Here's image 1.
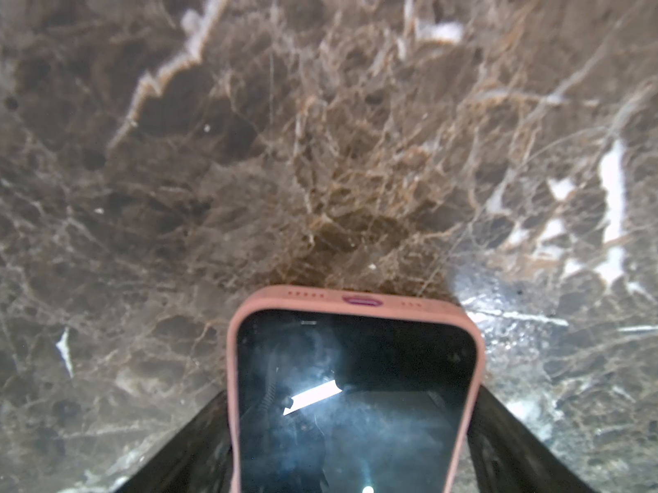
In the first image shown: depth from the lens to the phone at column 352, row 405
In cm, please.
Approximately 8.3 centimetres
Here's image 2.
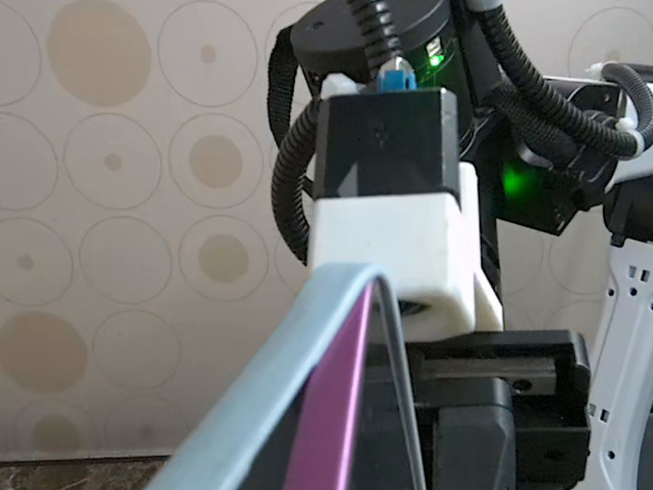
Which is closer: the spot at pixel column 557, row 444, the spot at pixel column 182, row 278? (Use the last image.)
The spot at pixel column 557, row 444
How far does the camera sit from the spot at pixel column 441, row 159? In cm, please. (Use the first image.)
Approximately 7.0 centimetres
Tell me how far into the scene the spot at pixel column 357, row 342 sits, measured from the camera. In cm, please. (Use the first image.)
Approximately 7.6 centimetres
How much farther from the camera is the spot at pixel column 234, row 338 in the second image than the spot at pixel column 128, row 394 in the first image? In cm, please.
72.3 centimetres
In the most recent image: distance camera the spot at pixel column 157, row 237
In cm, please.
Approximately 78.3 centimetres
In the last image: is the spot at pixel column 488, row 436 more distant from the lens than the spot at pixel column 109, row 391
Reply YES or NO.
NO
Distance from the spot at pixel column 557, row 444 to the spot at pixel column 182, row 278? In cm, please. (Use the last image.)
Approximately 65.6 centimetres
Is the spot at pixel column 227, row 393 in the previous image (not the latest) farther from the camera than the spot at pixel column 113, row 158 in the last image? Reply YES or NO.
NO
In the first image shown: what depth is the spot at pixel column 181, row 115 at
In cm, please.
Approximately 7.3 centimetres
